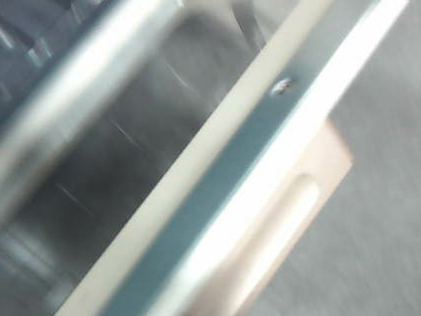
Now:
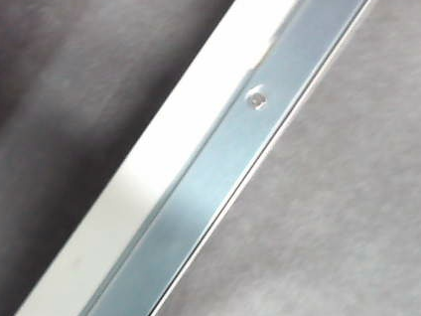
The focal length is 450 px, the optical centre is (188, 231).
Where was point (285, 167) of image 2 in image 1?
[365, 285]
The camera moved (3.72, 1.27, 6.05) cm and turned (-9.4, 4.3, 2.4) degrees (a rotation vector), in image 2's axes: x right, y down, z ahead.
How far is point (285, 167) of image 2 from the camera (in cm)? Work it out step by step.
Match in image 1: (365, 285)
Lens distortion: small
Without the rotation = (365, 285) rotated by (9.4, -4.3, -2.4) degrees = (327, 204)
Shift in x = 327 − 285 = 42 px
Pixels from centre = 327 − 188 = 139 px
Depth = (focal length × move right − pixels from centre × move ahead) ÷ shift = (450 × 3.72 − 139 × 6.05) ÷ 42 = (1674 − 840.95) ÷ 42 = 833.05 ÷ 42 = 19.8 cm
